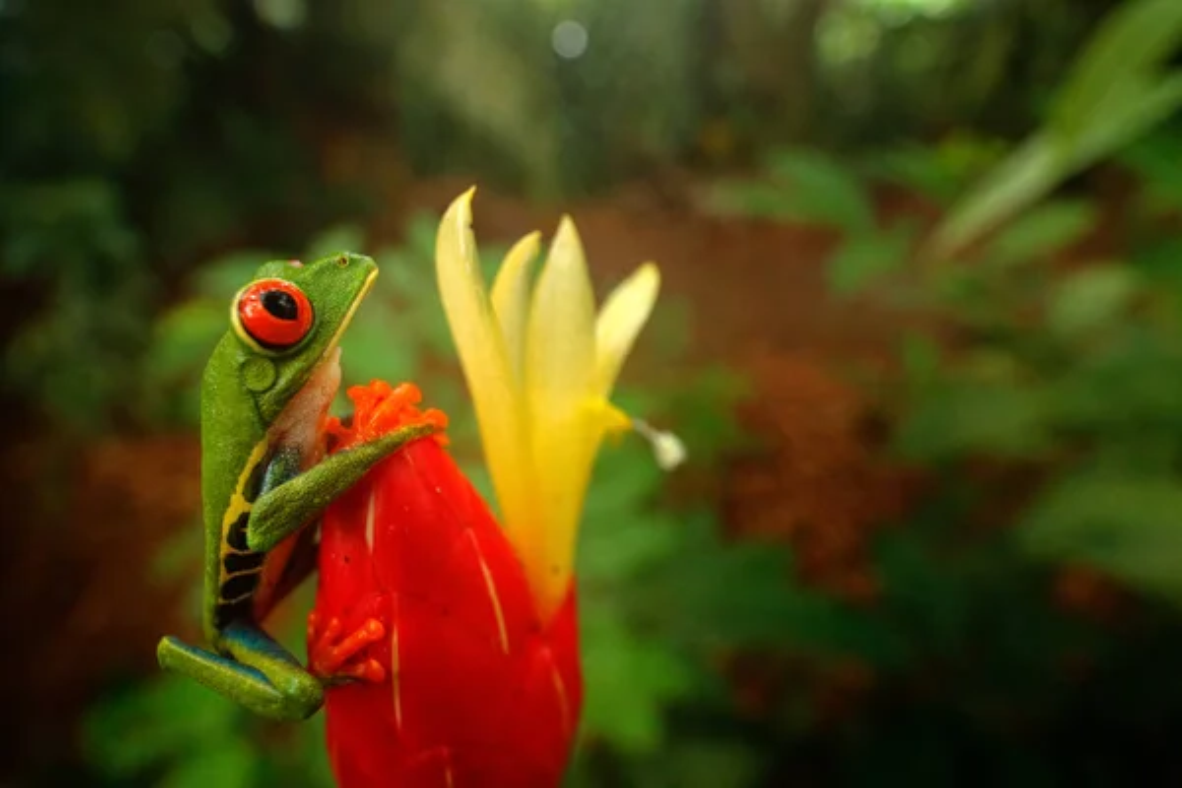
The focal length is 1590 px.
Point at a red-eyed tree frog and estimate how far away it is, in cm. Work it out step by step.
Pixel: (272, 475)
Edges: (245, 704), (304, 266)
Apparent size = sqrt((304 - 245)**2 + (704 - 266)**2) = 442 px
Physical size ~ 4.9 cm
Distance from the camera = focal length * physical size / apparent size = 1590 * 4.9 / 442 = 17.6 cm
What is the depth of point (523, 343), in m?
0.194
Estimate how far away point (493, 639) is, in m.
0.177
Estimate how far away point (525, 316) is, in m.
0.194
